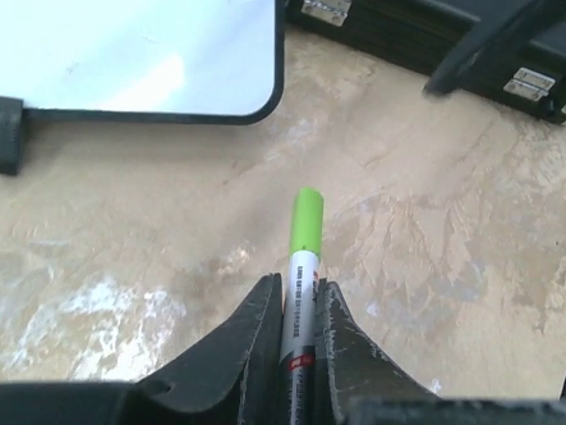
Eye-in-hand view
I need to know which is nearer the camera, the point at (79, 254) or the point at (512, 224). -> the point at (79, 254)
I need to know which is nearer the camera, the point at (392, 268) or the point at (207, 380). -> the point at (207, 380)
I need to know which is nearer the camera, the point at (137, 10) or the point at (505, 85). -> the point at (137, 10)
